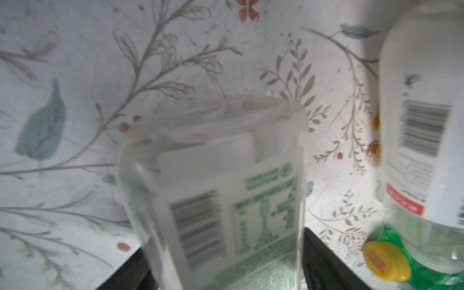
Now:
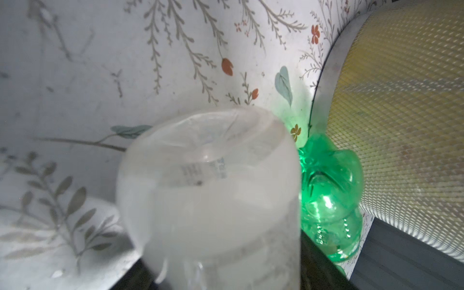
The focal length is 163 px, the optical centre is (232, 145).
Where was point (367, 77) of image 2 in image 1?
out of view
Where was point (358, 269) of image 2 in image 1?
out of view
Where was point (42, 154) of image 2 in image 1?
[303, 41]
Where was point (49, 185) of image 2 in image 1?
[300, 68]
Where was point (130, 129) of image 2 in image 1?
[350, 27]
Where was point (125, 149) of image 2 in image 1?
[342, 47]
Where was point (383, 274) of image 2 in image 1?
out of view
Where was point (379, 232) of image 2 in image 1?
out of view
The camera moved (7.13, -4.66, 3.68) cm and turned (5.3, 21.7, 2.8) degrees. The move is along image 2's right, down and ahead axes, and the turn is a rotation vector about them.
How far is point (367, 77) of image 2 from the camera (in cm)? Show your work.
Same point in image 1: out of view, so can't triangulate
Depth by eye ~ 12.5 cm
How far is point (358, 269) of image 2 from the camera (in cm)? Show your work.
Same point in image 1: out of view, so can't triangulate
Depth by eye ~ 54.4 cm
